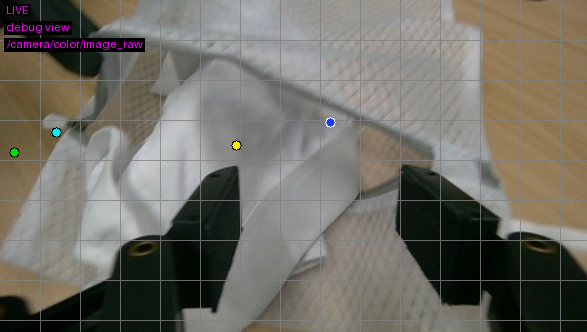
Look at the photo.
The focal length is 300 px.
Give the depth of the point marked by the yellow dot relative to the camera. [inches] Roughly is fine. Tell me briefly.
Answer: About 6 inches from the camera.
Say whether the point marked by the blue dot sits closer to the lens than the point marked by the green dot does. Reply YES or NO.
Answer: YES
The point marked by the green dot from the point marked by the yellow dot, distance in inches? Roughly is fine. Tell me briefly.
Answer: About 7 inches, straight-line.
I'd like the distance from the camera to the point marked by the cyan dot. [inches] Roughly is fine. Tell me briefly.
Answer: Depth: 9 inches.
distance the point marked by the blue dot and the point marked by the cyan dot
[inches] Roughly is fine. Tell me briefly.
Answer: approx 8 inches
